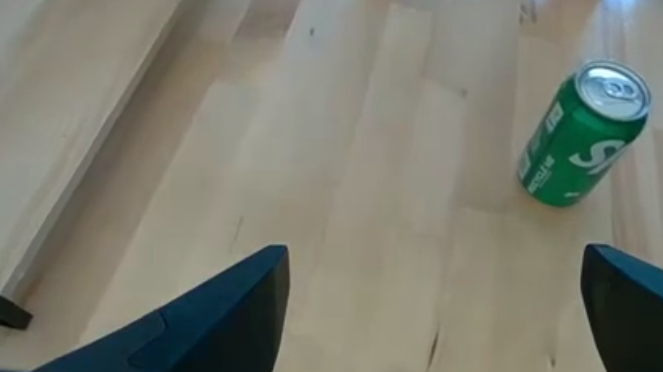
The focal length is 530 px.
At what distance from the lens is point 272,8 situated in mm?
550

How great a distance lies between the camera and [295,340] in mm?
377

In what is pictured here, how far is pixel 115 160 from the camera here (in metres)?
0.447

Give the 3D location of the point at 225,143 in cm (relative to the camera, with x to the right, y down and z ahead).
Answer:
(-9.0, -3.7, 46.1)

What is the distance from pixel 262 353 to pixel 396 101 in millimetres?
421

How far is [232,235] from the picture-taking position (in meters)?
0.417

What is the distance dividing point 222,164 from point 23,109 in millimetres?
151

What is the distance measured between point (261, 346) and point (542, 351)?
0.342m

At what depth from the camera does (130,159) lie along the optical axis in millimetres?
449

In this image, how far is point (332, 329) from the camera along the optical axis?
38.1 cm

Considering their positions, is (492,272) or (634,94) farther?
(492,272)

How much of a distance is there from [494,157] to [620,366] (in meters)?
0.391

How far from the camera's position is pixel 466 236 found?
0.420 metres

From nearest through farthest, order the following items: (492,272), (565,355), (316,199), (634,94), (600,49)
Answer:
(634,94) → (565,355) → (492,272) → (316,199) → (600,49)

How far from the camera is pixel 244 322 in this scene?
3.28 inches

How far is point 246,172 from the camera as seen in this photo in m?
0.446

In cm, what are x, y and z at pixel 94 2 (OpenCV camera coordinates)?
(-20.8, -16.3, 47.9)

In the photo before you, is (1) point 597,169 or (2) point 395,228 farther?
(2) point 395,228

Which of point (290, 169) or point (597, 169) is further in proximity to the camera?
point (290, 169)

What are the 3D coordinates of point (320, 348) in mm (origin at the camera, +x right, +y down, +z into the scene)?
(-7, 114, 374)

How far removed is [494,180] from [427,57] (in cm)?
15.2

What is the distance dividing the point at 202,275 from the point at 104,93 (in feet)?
0.544

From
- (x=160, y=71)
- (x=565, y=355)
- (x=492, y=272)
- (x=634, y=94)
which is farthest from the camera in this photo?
(x=160, y=71)
